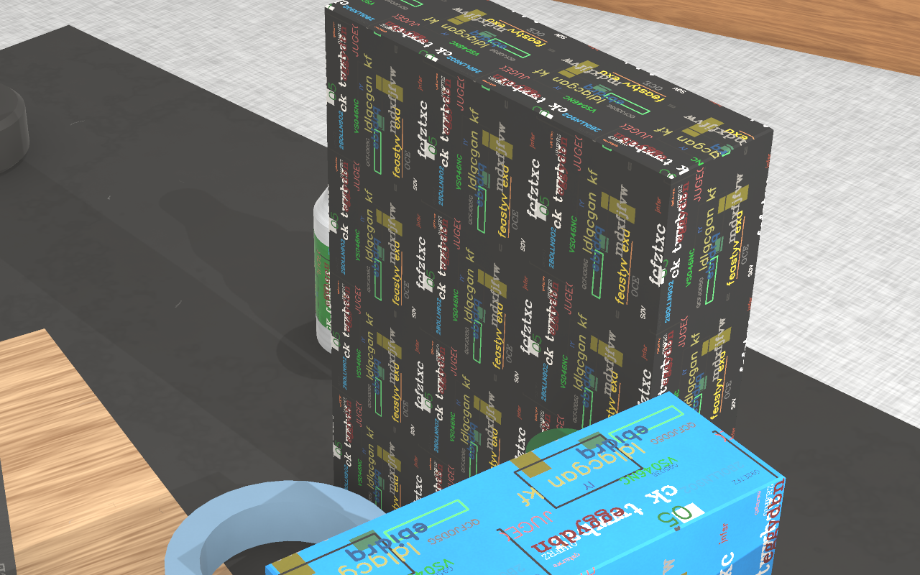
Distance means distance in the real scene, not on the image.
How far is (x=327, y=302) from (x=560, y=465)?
0.390 metres

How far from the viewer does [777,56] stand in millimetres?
2939

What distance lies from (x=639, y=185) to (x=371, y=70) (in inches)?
5.78

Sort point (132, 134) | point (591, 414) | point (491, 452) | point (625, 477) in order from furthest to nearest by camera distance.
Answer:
point (132, 134) → point (491, 452) → point (591, 414) → point (625, 477)

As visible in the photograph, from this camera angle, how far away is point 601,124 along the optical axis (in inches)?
26.01

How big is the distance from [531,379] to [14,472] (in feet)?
0.995

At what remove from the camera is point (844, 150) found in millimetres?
2672

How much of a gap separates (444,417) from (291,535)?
4.58 inches

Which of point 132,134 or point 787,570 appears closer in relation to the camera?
point 787,570

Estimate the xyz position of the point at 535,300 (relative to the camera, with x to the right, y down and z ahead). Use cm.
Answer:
(2.9, 0.5, 71.1)

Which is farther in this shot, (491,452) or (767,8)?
(767,8)

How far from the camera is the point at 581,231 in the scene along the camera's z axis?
67.5 cm

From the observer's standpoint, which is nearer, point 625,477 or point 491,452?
point 625,477

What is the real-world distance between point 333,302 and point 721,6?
2258 mm

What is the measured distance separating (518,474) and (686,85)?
7.552 ft

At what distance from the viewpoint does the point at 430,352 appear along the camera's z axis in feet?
2.552

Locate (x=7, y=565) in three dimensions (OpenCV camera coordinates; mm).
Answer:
(-194, 119, 779)

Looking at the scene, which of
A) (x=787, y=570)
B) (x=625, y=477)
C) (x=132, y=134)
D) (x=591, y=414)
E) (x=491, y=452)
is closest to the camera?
(x=625, y=477)

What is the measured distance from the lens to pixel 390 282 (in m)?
0.781

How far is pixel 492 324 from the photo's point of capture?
73.7 cm

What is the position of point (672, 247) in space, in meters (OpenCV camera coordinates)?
(0.076, -0.014, 0.648)

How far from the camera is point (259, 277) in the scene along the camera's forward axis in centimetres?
105.2

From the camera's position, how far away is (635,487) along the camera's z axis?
1.940 ft
